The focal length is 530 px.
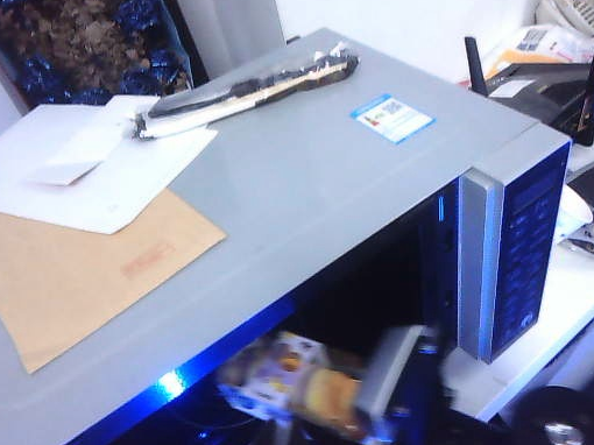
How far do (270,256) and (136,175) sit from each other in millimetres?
160

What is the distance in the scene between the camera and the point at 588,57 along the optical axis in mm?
873

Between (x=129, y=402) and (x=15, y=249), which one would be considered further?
(x=15, y=249)

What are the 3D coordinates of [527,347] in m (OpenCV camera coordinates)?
(0.248, 0.135, 0.558)

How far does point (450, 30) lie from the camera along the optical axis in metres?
0.88

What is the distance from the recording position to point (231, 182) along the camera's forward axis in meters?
0.42

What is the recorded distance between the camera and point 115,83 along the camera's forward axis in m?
0.65

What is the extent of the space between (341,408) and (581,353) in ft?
1.74

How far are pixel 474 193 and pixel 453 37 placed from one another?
0.61 m

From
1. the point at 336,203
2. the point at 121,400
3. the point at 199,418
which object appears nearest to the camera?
the point at 121,400

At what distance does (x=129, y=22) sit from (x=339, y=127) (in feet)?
1.10

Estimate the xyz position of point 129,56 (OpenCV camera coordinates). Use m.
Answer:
(-0.197, -0.197, 0.645)

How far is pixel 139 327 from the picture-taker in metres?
0.34

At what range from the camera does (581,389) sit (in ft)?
2.47

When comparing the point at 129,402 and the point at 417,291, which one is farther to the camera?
the point at 417,291

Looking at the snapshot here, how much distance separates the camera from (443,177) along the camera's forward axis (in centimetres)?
38.0

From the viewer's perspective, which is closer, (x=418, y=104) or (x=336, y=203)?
(x=336, y=203)

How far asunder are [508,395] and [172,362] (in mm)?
377

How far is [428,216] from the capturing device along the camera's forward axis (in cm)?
38.5

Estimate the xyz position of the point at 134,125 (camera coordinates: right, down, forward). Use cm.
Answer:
(-15.0, -9.0, 50.2)

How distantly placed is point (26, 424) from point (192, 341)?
0.10 m

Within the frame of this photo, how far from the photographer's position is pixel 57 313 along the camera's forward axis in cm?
35.6

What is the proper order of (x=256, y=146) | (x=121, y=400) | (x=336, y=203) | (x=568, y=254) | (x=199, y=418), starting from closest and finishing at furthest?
(x=121, y=400) → (x=336, y=203) → (x=256, y=146) → (x=199, y=418) → (x=568, y=254)
